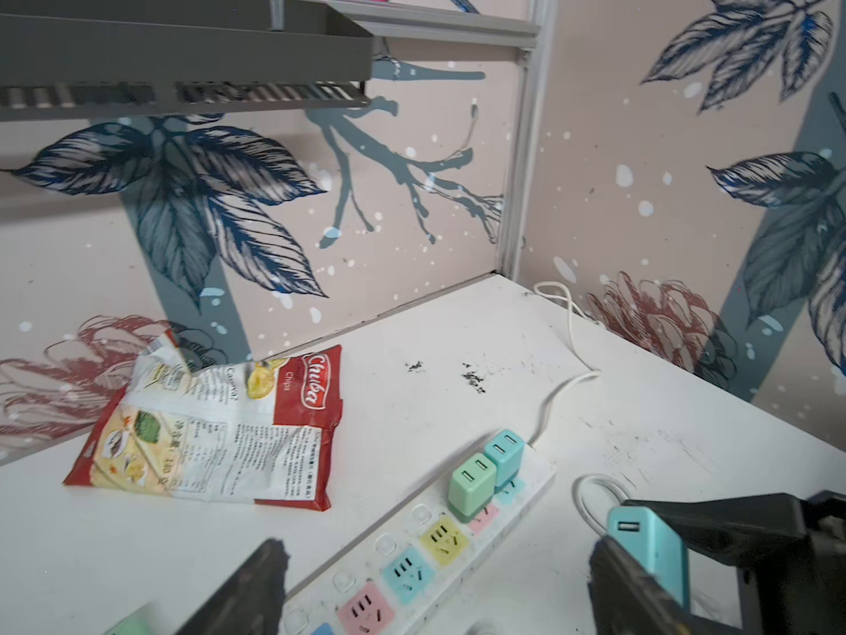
Input: Does moving the gripper forward 10 centimetres result in the fingertips passing the small teal square plug seen at (x=505, y=446)? Return a boolean.
Output: false
Input: For reaching the small teal square plug seen at (x=505, y=446), does the white power strip seen at (x=360, y=610) go up or down in the picture?
Output: up
Input: I need the white power strip seen at (x=360, y=610) at the small teal square plug seen at (x=505, y=446). Do I move it left or right in the picture?
Output: right
